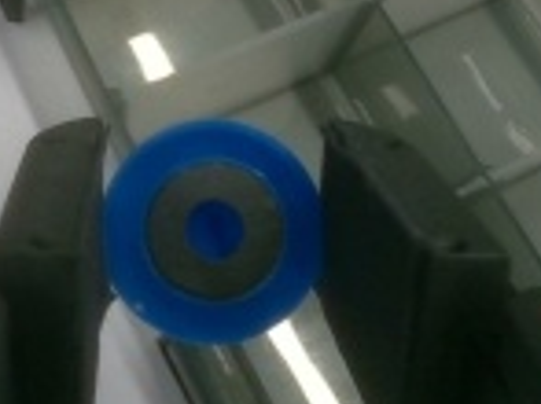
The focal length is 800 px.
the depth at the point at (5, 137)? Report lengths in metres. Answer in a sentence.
From the viewpoint of this photo, the point at (5, 137) is 0.198 m away.
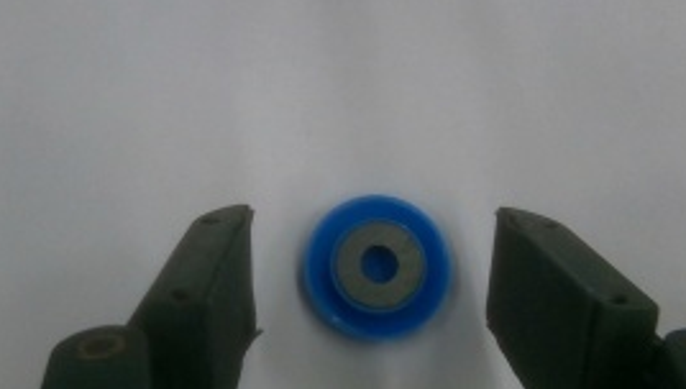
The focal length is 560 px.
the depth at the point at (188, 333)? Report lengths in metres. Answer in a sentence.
From the viewpoint of this photo, the point at (188, 333) is 0.067 m away.
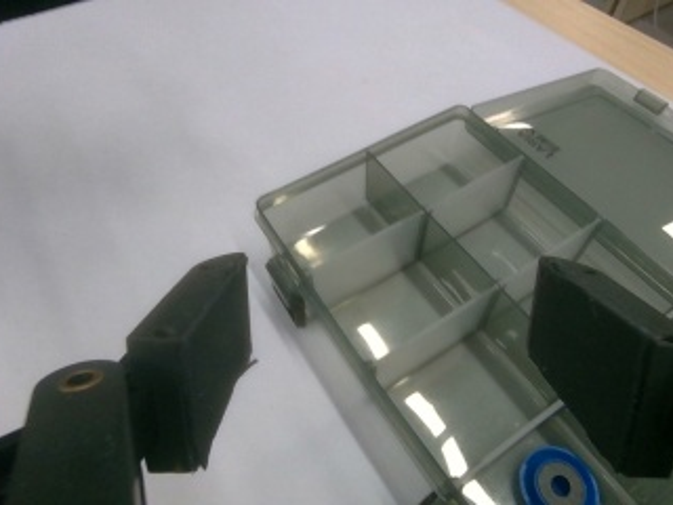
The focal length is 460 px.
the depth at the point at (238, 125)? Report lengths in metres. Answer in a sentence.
From the viewpoint of this photo, the point at (238, 125) is 0.310 m away.
